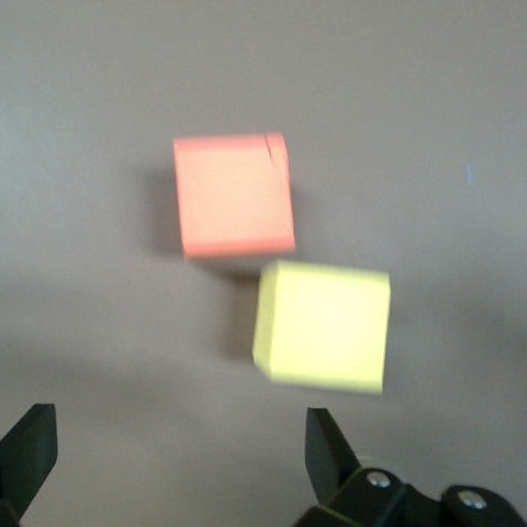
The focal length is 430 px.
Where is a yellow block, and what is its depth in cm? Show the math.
Location: (321, 315)
Endpoints: (316, 385), (328, 267)
Span in pixels = sqrt((328 - 316)**2 + (385 - 267)**2) = 119 px
Real span ~ 6.4 cm
Depth = focal length * real span / span in pixels = 430 * 6.4 / 119 = 23.1 cm
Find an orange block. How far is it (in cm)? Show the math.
Location: (233, 183)
Endpoints: (179, 199), (288, 190)
Span in pixels = sqrt((288 - 179)**2 + (199 - 190)**2) = 109 px
Real span ~ 6.0 cm
Depth = focal length * real span / span in pixels = 430 * 6.0 / 109 = 23.7 cm
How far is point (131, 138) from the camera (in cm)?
29.3
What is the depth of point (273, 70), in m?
0.300
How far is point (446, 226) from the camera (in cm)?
29.9
